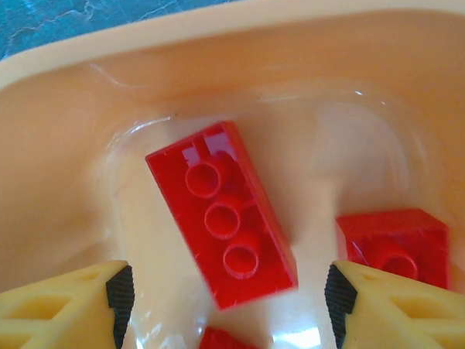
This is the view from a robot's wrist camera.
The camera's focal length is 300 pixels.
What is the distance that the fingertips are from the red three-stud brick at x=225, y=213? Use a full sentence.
From the end effector fingertips to the red three-stud brick at x=225, y=213 it is 21 millimeters.
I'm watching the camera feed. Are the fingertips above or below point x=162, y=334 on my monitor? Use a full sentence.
The fingertips appear above point x=162, y=334 in the picture.
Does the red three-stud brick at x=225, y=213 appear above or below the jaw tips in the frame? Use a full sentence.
The red three-stud brick at x=225, y=213 appears above the jaw tips in the frame.
